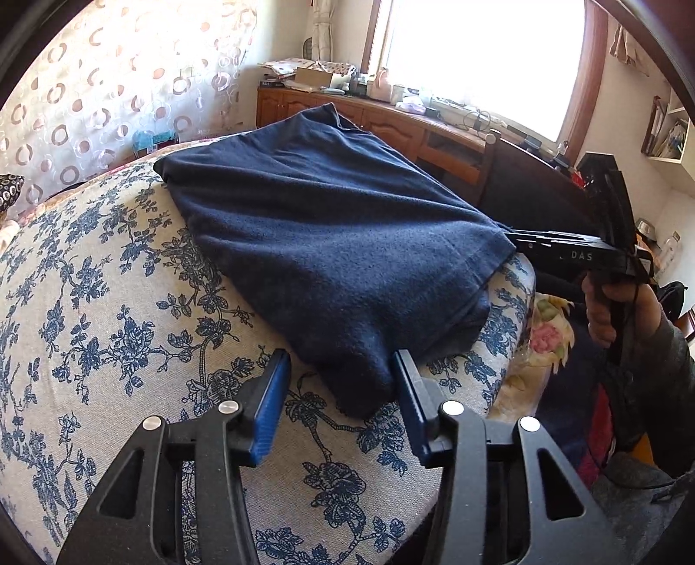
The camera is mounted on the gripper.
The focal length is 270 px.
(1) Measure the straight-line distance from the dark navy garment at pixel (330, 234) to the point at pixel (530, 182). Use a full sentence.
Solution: Measured in 3D, the distance from the dark navy garment at pixel (330, 234) to the point at pixel (530, 182) is 68.5 cm.
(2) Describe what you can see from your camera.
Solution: A navy piece of cloth is spread over a pale, flower-patterned surface, with one end of it between the dark jaws of a gripper in the foreground. On the right, a person's hand is holding a black device that reaches the other side of the cloth. Behind them are a cluttered wooden cabinet, a bright window and a wall or curtain with a pattern of rings.
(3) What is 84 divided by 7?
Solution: 12
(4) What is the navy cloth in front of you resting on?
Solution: It is resting on a surface covered with pale fabric that has a blue floral print.
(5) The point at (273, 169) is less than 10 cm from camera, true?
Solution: No
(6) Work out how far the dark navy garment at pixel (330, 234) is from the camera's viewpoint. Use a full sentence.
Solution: The dark navy garment at pixel (330, 234) has a depth from the camera of 15.5 cm.
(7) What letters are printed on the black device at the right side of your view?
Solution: The letters "DAS" are printed on it.
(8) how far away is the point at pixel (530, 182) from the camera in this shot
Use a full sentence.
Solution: The point at pixel (530, 182) sits 53.6 cm from the camera.
